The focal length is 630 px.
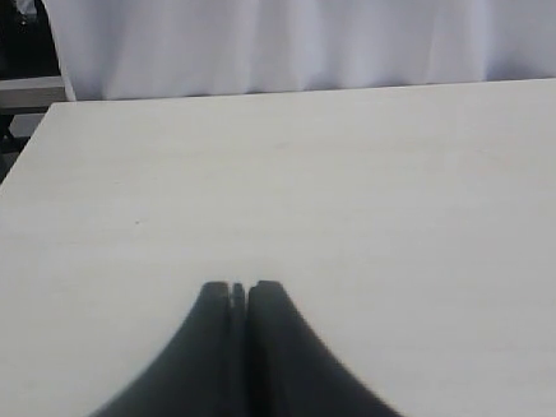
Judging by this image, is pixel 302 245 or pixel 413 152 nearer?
pixel 302 245

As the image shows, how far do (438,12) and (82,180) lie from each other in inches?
15.21

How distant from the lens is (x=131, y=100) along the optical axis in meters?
0.694

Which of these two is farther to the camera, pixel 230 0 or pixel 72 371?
pixel 230 0

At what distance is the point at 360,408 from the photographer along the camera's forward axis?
0.074 metres

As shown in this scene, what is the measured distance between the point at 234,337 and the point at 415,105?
0.585 m

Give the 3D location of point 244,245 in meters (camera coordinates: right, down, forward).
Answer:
(-0.025, 0.027, 0.460)

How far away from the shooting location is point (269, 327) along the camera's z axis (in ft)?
0.317

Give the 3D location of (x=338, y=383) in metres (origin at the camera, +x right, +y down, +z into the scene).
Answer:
(0.008, 0.022, 0.081)

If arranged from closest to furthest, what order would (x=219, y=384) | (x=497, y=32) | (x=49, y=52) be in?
1. (x=219, y=384)
2. (x=497, y=32)
3. (x=49, y=52)

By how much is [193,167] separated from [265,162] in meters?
0.065

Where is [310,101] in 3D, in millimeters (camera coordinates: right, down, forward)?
(35, -114, 667)

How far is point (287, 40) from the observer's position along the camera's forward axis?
0.655m

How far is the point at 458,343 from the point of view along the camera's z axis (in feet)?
1.229

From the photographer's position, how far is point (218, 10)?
0.640 meters

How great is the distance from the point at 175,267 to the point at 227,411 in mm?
375

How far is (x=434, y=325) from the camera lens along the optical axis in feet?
1.269

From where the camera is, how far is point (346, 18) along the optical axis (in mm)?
642

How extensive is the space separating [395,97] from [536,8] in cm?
16.3

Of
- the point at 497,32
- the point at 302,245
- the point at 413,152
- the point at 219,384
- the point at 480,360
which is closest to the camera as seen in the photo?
the point at 219,384

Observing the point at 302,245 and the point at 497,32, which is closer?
the point at 302,245

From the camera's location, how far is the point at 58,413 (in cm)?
34.1

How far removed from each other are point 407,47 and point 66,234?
396 millimetres
